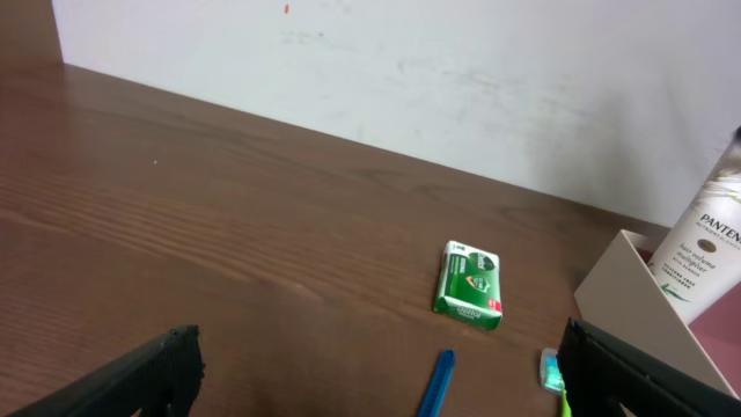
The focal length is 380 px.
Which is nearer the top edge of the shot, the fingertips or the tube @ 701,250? The tube @ 701,250.
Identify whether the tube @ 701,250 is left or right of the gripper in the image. Right.
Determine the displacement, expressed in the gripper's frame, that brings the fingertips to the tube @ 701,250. Right by 25.7 centimeters, down by 8.6 centimeters, forward by 17.8 centimeters.
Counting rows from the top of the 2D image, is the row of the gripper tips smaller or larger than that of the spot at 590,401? Smaller.
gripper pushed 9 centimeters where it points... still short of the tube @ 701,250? Yes.
